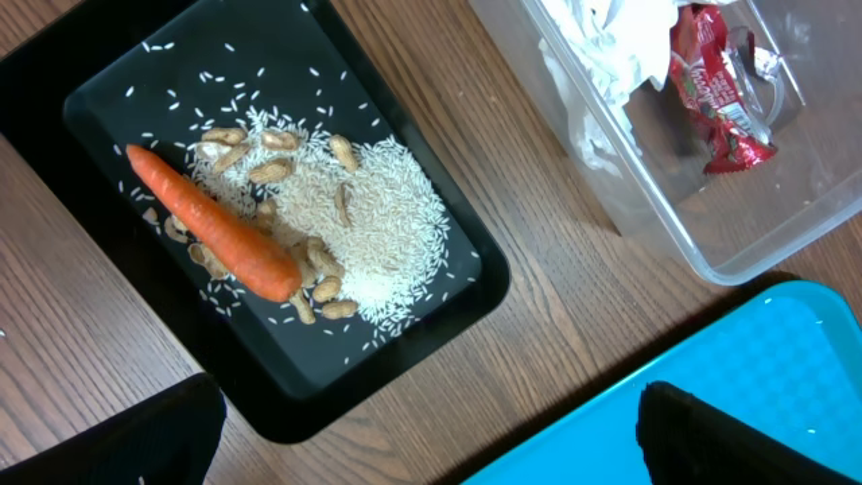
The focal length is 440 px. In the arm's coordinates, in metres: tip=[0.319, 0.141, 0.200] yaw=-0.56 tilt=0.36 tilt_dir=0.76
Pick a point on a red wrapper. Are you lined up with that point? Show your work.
Red wrapper: at (707, 76)
Going straight down, the gripper lands at: (403, 261)
Offset right in the picture ≈ 0.175 m
Offset up in the picture ≈ 0.117 m
Picture right, in the arm's axes = (cos(yaw), sin(yaw)) = (cos(-0.56), sin(-0.56)) = (0.847, -0.531)
Picture up, in the arm's axes = (-sin(yaw), cos(yaw)) = (0.531, 0.847)
Move = offset right · picture right + offset up · picture up = 0.175 · (0.847, -0.531) + 0.117 · (0.531, 0.847) = (0.210, 0.006) m
Goal = tip + move = (0.319, 0.141) + (0.210, 0.006) = (0.529, 0.147) m
Distance to move = √(0.210² + 0.006²) = 0.210 m
Lined up (within 0.02 m)? 0.210 ≥ 0.02, so no
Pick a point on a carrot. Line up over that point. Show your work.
Carrot: at (261, 264)
Going straight down, the gripper lands at: (403, 261)
Offset right in the picture ≈ -0.086 m
Offset up in the picture ≈ 0.003 m
Picture right, in the arm's axes = (cos(yaw), sin(yaw)) = (cos(-0.56), sin(-0.56)) = (0.847, -0.531)
Picture up, in the arm's axes = (-sin(yaw), cos(yaw)) = (0.531, 0.847)
Move = offset right · picture right + offset up · picture up = -0.086 · (0.847, -0.531) + 0.003 · (0.531, 0.847) = (-0.071, 0.048) m
Goal = tip + move = (0.319, 0.141) + (-0.071, 0.048) = (0.248, 0.189) m
Distance to move = √((-0.071)² + 0.048²) = 0.086 m
Lined up before the move (within 0.02 m)? 0.086 ≥ 0.02, so no
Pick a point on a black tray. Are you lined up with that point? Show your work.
Black tray: at (85, 49)
Going straight down, the gripper lands at: (403, 261)
Offset right in the picture ≈ -0.188 m
Offset up in the picture ≈ 0.129 m
Picture right, in the arm's axes = (cos(yaw), sin(yaw)) = (cos(-0.56), sin(-0.56)) = (0.847, -0.531)
Picture up, in the arm's axes = (-sin(yaw), cos(yaw)) = (0.531, 0.847)
Move = offset right · picture right + offset up · picture up = -0.188 · (0.847, -0.531) + 0.129 · (0.531, 0.847) = (-0.091, 0.209) m
Goal = tip + move = (0.319, 0.141) + (-0.091, 0.209) = (0.228, 0.350) m
Distance to move = √((-0.091)² + 0.209²) = 0.228 m
Lined up (within 0.02 m)? 0.228 ≥ 0.02, so no
